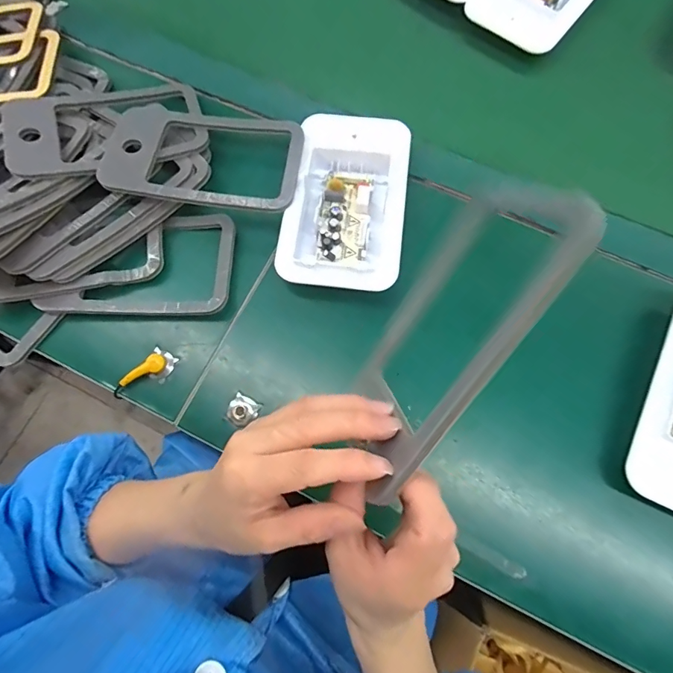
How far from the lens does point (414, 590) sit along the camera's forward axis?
19.7 centimetres

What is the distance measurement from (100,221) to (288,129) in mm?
189

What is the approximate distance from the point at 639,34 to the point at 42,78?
622 mm

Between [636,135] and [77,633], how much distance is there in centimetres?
62.4

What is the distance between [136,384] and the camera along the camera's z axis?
36.5 cm

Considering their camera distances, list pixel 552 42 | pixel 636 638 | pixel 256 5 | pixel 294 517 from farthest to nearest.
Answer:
1. pixel 256 5
2. pixel 552 42
3. pixel 636 638
4. pixel 294 517

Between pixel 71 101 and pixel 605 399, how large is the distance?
56.3 cm

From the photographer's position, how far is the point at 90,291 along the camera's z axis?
376mm

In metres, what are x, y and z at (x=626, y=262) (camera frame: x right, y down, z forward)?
(0.254, -0.065, 0.377)

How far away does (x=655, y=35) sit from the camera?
469mm

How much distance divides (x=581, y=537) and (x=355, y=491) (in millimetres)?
216

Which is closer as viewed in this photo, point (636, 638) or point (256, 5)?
point (636, 638)

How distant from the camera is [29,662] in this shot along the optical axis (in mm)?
207

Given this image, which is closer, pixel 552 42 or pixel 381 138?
pixel 381 138

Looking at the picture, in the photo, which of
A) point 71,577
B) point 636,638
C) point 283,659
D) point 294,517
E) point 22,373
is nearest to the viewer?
point 294,517

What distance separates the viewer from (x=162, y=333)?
378 mm

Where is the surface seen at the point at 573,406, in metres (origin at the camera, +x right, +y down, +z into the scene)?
(0.207, 0.061, 0.376)

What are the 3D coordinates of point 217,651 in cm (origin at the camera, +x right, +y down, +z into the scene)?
(-7.5, 20.0, 27.2)

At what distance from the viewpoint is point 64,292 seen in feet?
1.212

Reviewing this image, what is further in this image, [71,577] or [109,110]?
[109,110]

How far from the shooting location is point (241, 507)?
0.215 meters

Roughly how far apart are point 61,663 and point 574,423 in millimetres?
387

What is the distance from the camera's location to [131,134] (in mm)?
394
